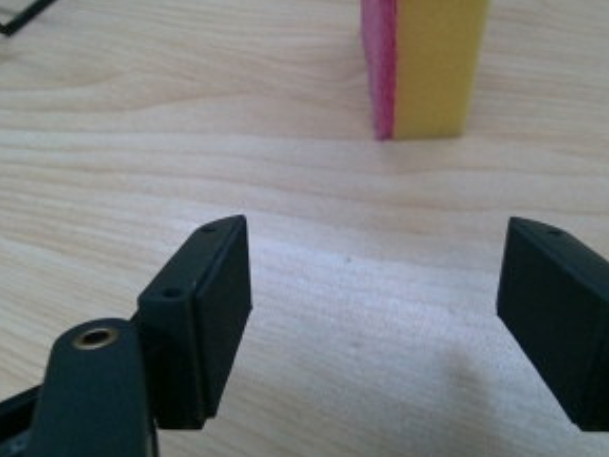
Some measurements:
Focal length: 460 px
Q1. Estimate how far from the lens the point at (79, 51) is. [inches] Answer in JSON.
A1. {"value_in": 8.4}

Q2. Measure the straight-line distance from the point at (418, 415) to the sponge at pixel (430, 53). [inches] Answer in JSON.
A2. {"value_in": 4.0}

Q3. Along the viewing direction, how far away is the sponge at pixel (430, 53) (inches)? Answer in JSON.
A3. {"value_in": 5.2}

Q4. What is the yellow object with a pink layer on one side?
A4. A sponge

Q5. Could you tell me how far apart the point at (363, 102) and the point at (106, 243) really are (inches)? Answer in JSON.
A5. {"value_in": 4.1}

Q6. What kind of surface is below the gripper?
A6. It is a light surface with a wood-grain pattern.

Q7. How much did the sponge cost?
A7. The photo can't show how much the sponge cost.

